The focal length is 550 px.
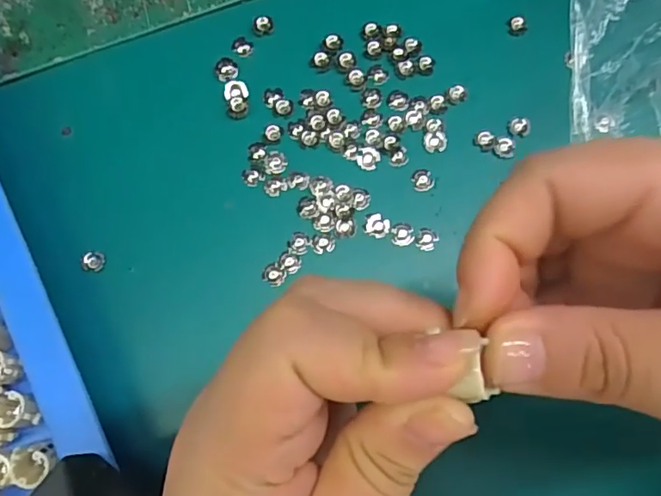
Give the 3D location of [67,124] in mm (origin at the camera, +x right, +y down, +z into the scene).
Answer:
(-128, -60, 267)

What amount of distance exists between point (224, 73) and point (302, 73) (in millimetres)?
38

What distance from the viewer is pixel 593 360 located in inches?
4.71

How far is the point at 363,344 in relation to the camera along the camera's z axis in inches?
4.49

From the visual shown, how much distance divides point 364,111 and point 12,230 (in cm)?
16.4

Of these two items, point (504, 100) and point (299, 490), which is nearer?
point (299, 490)

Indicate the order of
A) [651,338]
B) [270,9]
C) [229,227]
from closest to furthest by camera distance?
[651,338], [229,227], [270,9]

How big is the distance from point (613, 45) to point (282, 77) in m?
0.151

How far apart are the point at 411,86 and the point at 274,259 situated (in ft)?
0.362

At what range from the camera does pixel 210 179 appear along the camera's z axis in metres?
0.262

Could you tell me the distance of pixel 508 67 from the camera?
283 millimetres

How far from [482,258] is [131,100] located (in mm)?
208

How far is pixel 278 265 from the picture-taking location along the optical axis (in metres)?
0.253

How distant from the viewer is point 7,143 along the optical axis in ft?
0.856

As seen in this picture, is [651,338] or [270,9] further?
[270,9]

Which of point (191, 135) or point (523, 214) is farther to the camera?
point (191, 135)

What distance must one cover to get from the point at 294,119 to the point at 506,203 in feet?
0.533

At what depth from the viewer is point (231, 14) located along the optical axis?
0.932 ft

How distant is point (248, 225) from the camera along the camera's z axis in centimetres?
25.8

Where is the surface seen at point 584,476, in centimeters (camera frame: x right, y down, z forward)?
(11.6, 10.5, 25.3)

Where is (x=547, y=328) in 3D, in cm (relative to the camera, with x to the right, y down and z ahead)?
(4.8, 1.8, 12.3)

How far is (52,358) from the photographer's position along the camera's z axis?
20.3cm

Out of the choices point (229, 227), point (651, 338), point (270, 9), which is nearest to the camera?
point (651, 338)
